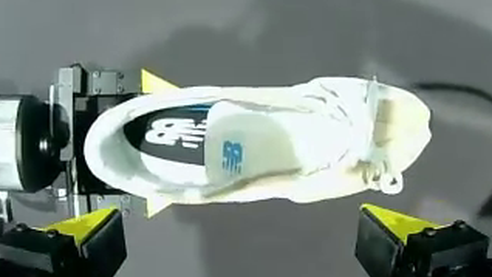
How broad is the shoe at (321,140) (mm)? Use a full sentence.
The true width of the shoe at (321,140) is 78 mm.
How much is the width of the tongue (mm)? Use a full sentence.
From the image, the width of the tongue is estimated at 45 mm.
What would the tongue measure tip to tip (mm)? Use a full sentence.
In the real world, the longest dimension of the tongue is about 97 mm.
